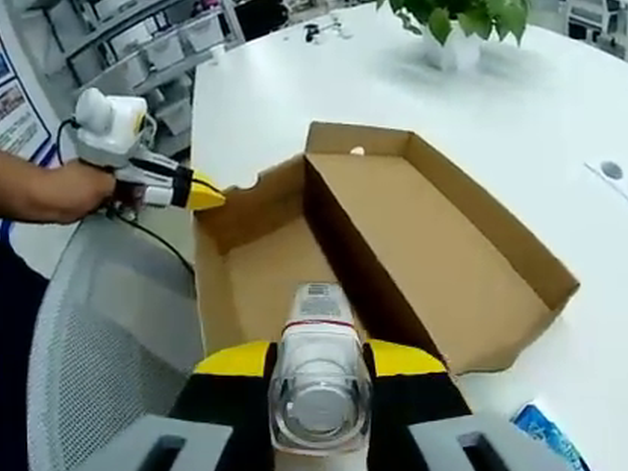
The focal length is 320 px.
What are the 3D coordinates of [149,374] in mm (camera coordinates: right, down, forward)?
(-176, 154, 287)

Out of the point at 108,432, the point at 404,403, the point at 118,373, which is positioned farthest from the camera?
the point at 118,373

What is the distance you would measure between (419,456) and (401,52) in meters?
0.936

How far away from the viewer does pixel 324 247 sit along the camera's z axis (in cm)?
38.3

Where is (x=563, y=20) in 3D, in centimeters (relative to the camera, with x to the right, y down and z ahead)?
(267.2, -218.8, 199.3)

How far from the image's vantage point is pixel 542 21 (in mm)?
2537

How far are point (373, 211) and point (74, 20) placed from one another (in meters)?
3.711

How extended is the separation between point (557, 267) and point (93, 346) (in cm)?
46.0

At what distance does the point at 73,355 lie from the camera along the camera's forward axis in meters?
0.236

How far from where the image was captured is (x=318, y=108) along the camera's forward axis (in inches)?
25.54

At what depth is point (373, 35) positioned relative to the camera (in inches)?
37.69

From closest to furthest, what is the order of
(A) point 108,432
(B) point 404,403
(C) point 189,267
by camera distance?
1. (B) point 404,403
2. (A) point 108,432
3. (C) point 189,267

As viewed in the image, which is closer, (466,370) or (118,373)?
(466,370)

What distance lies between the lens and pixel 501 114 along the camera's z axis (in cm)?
46.5

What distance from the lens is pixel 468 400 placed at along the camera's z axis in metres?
0.227

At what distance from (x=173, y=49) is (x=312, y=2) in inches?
164.05

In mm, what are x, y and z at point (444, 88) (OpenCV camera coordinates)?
(271, -300, 572)

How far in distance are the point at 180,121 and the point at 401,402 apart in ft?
8.905

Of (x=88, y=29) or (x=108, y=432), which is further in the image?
(x=88, y=29)

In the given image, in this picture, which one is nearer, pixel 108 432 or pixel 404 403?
pixel 404 403

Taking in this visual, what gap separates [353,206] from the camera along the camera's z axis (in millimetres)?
300

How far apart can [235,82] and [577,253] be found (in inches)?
41.59

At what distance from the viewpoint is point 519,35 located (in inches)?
17.83
